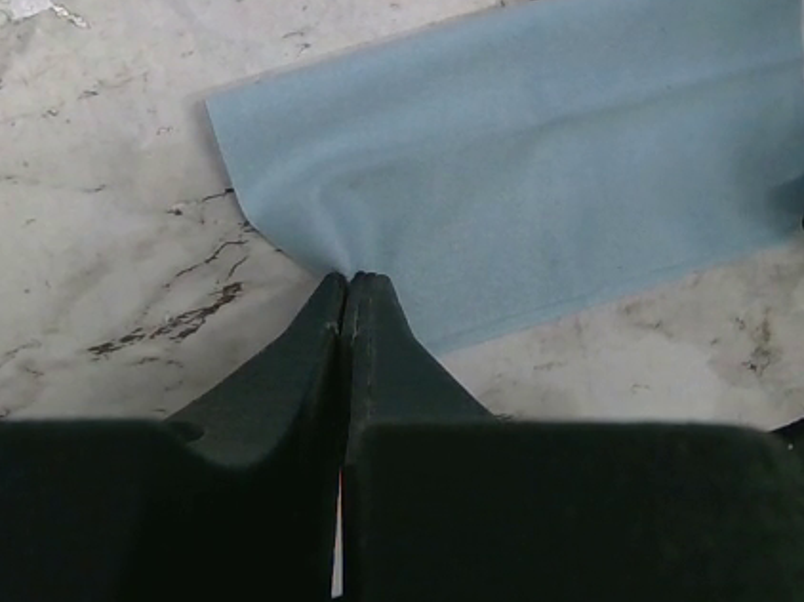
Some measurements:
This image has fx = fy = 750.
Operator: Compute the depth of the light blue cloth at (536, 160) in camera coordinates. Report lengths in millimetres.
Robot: Its depth is about 160 millimetres.
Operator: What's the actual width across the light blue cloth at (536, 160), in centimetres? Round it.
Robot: That'd be about 7 centimetres.
